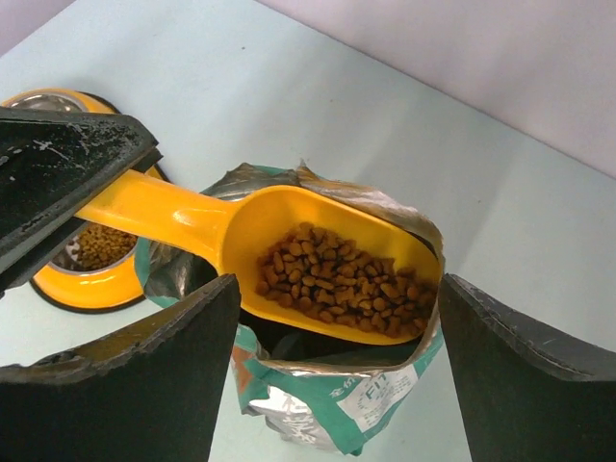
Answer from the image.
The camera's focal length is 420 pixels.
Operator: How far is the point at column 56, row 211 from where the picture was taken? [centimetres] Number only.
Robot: 13.1
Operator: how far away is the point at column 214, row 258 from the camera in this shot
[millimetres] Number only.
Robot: 163
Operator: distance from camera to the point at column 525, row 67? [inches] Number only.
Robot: 23.3
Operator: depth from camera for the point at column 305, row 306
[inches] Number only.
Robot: 6.9
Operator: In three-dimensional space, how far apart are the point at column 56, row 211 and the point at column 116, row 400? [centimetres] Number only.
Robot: 8.3
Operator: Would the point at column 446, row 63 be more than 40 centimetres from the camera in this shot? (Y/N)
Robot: Y
